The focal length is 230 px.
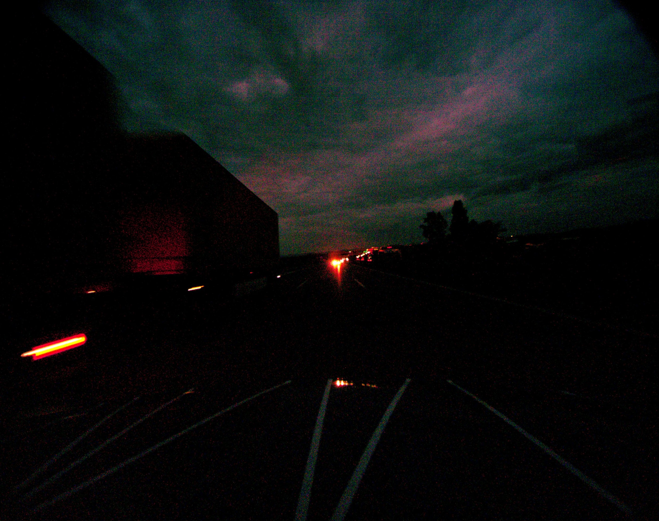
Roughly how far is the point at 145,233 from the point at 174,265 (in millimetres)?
839

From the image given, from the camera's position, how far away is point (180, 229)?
4.42 metres

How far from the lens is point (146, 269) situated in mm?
4478

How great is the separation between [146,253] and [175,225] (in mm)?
800

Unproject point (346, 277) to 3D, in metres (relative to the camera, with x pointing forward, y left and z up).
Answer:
(20.92, -1.38, -1.33)

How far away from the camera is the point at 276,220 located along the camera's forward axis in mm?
11543

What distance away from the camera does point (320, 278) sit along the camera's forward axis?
2139cm

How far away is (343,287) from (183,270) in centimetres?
1043

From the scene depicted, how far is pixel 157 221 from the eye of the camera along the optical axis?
448cm

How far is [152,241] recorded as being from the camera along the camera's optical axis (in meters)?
4.53

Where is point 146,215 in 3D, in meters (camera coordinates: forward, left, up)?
(4.50, 3.58, 0.93)

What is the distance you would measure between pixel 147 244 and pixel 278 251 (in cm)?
712

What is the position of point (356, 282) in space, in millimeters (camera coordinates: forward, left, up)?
(16609, -1867, -1385)

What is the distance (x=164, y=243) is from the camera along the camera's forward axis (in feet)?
14.8

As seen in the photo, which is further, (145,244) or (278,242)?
(278,242)

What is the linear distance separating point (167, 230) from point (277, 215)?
727cm

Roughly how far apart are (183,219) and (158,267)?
1045 mm

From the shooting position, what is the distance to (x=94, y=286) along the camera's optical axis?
104 inches

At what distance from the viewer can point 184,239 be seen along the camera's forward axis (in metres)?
4.42
